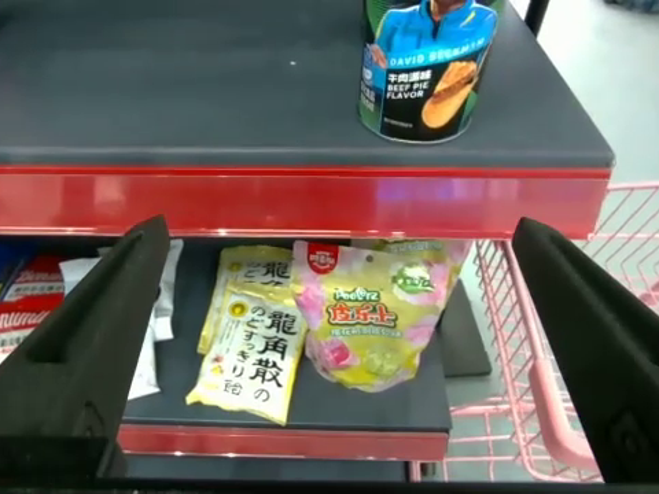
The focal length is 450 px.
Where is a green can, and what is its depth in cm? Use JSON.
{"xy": [429, 69], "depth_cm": 21.4}
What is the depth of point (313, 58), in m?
0.325
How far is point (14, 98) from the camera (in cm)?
30.0
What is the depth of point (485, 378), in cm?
110.1
